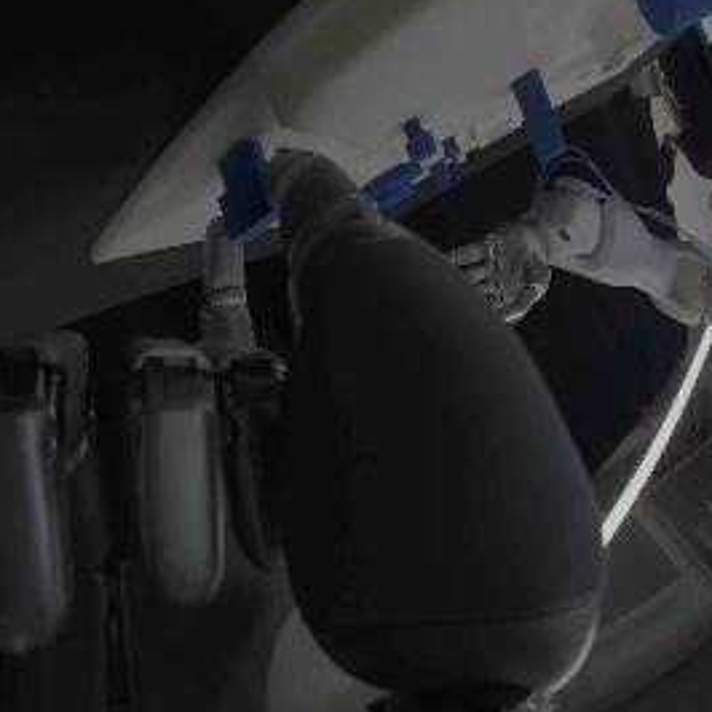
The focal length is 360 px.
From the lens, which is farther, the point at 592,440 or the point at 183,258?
the point at 592,440

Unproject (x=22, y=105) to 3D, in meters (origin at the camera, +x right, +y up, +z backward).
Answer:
(-0.074, 0.044, -0.048)

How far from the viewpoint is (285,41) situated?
0.076 meters

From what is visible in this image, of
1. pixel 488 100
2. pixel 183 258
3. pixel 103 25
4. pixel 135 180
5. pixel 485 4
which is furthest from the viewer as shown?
pixel 183 258

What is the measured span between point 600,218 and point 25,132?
681 millimetres

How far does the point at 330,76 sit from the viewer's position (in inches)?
3.08

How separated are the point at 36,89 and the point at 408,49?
0.092 meters

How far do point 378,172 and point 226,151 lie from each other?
0.622 ft

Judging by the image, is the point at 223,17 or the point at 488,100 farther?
the point at 488,100

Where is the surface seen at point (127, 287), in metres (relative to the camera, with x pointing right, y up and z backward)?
(-0.162, 0.036, -0.217)

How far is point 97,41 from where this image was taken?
0.049 meters

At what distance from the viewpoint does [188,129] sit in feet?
0.309

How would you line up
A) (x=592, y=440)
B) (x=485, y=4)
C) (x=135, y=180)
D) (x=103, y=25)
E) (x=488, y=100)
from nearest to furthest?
(x=103, y=25) → (x=485, y=4) → (x=135, y=180) → (x=488, y=100) → (x=592, y=440)

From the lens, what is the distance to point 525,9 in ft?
0.270

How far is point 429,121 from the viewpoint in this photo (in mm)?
155

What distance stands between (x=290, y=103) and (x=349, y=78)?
1.7 cm

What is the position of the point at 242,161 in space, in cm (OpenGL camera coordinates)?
(-3.9, 5.5, -11.3)

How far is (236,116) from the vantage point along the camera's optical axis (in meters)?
0.096

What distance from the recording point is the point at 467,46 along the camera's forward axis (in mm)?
93

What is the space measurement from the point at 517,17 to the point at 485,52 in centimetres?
1.7

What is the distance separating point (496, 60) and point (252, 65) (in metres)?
0.093

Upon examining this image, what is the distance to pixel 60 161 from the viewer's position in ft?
0.239
